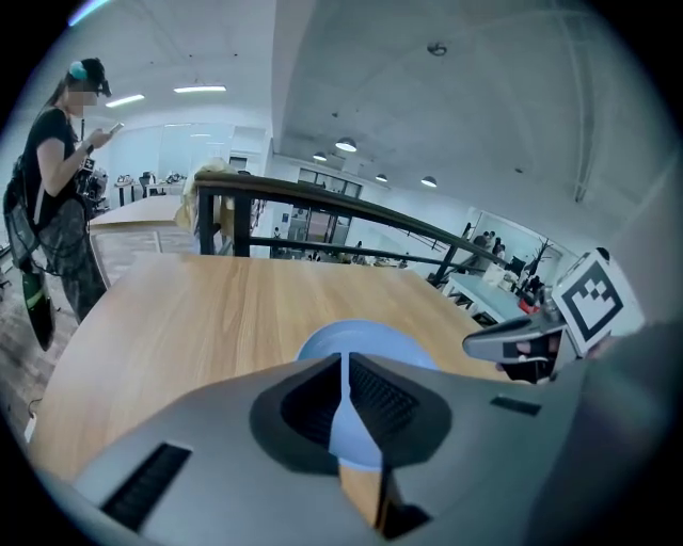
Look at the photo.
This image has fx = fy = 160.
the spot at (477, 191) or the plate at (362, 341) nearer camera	the plate at (362, 341)
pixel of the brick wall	not in the image
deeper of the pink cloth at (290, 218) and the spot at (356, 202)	no pink cloth in this image
